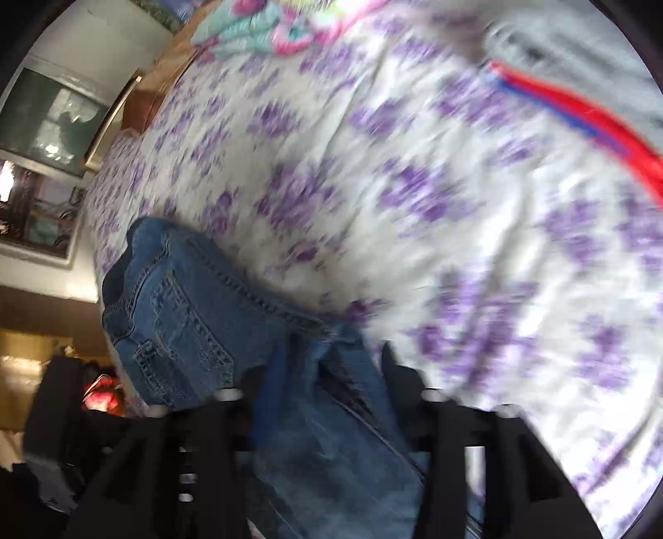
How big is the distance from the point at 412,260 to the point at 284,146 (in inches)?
5.77

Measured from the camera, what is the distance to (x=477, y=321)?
123 millimetres

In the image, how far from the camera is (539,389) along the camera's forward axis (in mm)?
97

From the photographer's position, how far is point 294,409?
13.1 centimetres

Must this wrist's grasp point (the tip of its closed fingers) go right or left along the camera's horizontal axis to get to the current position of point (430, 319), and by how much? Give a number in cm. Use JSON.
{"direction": "right", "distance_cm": 5.4}

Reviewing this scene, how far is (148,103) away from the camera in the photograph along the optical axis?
1.235 ft

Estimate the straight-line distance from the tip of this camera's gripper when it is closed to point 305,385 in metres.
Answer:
0.027

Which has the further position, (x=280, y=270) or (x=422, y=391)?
(x=280, y=270)

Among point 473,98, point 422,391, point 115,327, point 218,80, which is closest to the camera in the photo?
point 422,391

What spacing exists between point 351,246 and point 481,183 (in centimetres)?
9.4

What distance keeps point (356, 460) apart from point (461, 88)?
10.66 inches

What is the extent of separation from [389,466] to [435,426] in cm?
8.4

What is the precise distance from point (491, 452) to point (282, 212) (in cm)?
19.3

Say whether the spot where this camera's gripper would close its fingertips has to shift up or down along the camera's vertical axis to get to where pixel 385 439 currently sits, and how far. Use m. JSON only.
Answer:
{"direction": "down", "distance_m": 0.052}

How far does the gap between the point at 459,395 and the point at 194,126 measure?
427 mm

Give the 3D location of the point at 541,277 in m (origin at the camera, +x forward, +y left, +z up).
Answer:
(0.107, -0.116, 0.002)

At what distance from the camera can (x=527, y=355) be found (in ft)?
0.345

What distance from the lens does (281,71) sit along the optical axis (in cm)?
21.3

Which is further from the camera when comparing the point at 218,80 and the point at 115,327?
the point at 218,80

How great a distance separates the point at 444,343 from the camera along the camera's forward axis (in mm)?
130

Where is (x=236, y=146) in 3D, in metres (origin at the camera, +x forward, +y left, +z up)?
(0.220, 0.098, 0.138)

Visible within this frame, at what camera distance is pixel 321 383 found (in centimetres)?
13.6

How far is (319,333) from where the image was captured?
14.4 centimetres

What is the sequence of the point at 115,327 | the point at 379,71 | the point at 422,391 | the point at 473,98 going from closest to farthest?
the point at 422,391 → the point at 473,98 → the point at 379,71 → the point at 115,327

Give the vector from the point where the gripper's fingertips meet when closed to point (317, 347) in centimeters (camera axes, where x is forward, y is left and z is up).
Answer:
(1.3, 1.0, 0.0)

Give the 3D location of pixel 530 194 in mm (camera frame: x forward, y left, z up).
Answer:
(114, -119, 53)

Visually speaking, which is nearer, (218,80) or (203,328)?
(203,328)
